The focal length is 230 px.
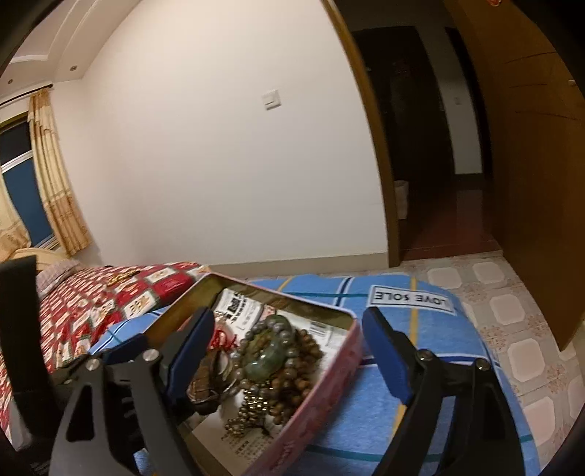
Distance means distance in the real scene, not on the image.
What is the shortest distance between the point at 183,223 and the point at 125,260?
108.6 centimetres

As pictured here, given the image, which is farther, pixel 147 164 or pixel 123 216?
pixel 123 216

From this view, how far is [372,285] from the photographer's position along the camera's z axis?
230 mm

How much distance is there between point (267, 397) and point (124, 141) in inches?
82.58

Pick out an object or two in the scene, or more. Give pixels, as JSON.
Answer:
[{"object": "green jade bangle", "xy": [267, 361]}]

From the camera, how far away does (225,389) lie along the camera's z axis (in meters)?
0.165

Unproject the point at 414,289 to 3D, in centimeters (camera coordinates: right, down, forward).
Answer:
(14.0, 4.3, 21.1)

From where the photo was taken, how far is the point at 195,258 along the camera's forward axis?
1.738 metres

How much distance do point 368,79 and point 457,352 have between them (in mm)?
1156

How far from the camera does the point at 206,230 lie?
154.8 cm

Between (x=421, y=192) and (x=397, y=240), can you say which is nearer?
(x=397, y=240)

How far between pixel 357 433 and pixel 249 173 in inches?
50.55

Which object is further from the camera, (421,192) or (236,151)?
(421,192)

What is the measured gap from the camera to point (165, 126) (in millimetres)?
1213

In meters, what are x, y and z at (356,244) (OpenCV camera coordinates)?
(0.413, -0.034, 1.257)

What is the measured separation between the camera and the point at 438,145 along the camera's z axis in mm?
1965

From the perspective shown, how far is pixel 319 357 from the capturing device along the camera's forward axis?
172 millimetres

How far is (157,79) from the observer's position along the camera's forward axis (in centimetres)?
103.4
